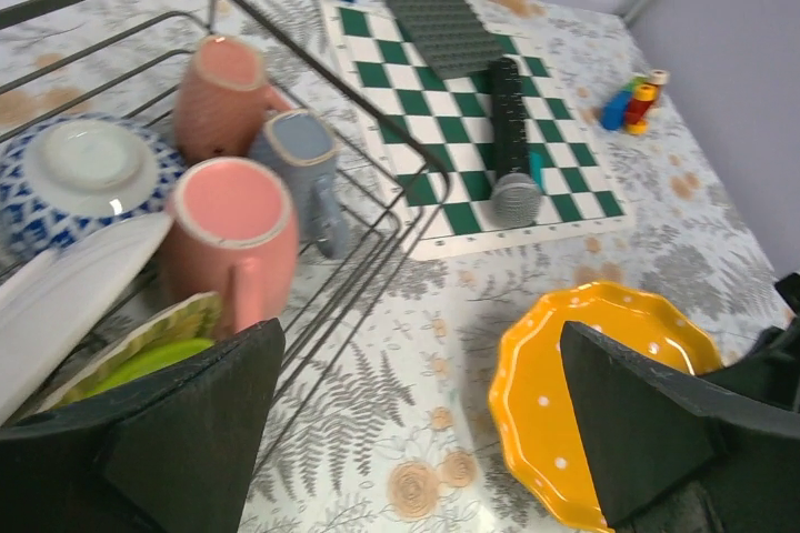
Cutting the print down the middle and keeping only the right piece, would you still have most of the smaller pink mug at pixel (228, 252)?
No
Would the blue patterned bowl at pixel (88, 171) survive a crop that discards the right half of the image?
Yes
